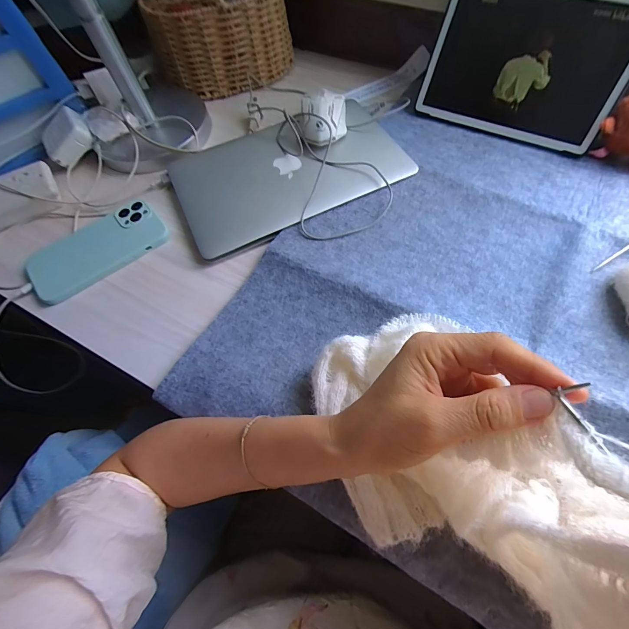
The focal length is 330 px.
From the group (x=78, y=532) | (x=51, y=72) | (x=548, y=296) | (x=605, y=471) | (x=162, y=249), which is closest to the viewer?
(x=605, y=471)

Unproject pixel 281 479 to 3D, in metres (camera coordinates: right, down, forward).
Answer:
(-0.022, 0.115, 0.225)

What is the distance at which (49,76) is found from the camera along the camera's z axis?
0.507 m

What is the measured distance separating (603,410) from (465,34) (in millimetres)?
489

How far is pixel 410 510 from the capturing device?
23.9 centimetres

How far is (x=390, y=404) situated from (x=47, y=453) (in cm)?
40.3

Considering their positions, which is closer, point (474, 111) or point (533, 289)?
point (533, 289)

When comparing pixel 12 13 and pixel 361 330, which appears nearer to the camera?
pixel 361 330

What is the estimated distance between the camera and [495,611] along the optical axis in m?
0.221

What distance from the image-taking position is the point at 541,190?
40.8 centimetres

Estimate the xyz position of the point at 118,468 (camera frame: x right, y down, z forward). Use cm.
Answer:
(-16.2, 12.9, 27.4)

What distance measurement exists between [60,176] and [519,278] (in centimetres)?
62.5

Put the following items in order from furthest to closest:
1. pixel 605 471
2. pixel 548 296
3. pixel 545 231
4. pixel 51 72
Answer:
pixel 51 72, pixel 545 231, pixel 548 296, pixel 605 471

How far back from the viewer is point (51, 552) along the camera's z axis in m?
0.195

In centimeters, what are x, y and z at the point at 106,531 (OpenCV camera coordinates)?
(-13.9, 14.6, 22.0)

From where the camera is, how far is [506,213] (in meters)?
0.393

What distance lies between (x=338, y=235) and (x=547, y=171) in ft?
0.965

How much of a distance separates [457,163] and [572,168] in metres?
0.146

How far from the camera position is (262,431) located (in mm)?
228

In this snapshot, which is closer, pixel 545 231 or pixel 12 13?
pixel 545 231

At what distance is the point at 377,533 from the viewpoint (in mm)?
233

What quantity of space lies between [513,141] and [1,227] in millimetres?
703

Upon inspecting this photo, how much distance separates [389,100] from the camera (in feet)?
1.715
